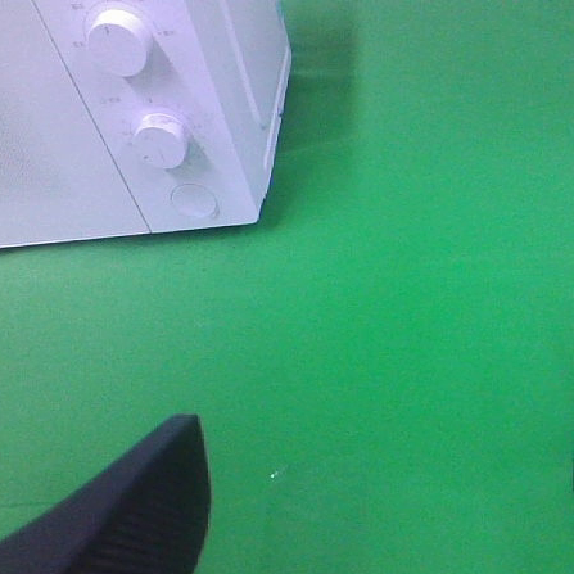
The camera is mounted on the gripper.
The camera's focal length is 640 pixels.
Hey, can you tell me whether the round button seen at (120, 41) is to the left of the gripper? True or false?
true

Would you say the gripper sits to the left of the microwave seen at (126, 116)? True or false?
false

